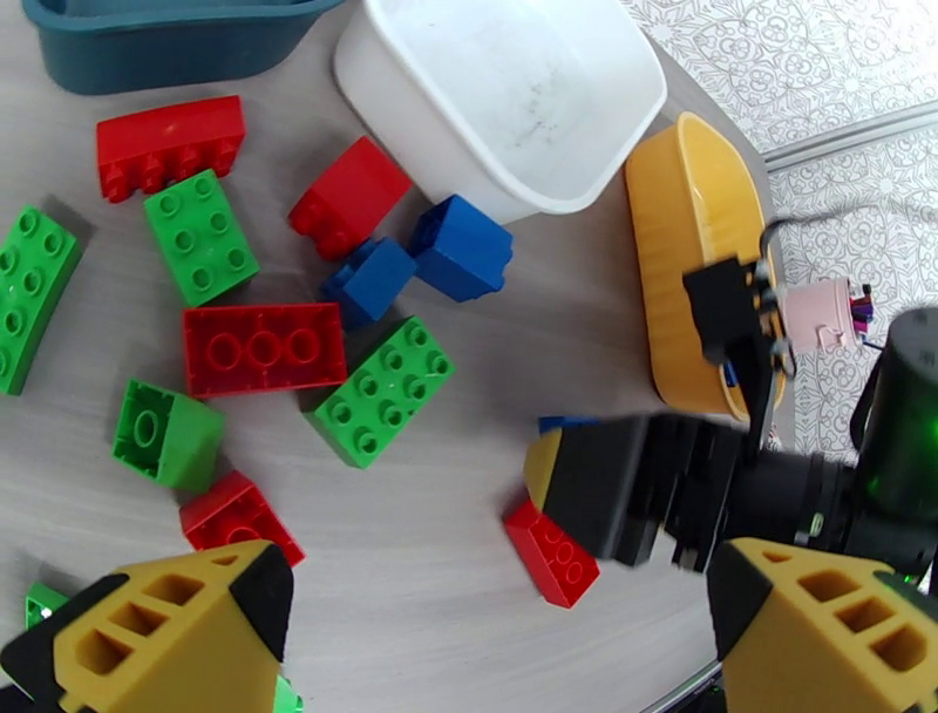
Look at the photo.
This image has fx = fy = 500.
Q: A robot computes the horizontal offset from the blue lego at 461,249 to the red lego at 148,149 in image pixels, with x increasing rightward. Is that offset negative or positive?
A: Negative
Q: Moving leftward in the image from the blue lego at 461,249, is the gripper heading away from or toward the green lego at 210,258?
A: Toward
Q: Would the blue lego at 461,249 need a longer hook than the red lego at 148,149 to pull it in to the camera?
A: Yes
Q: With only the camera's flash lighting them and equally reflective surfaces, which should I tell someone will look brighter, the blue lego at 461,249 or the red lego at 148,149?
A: The red lego
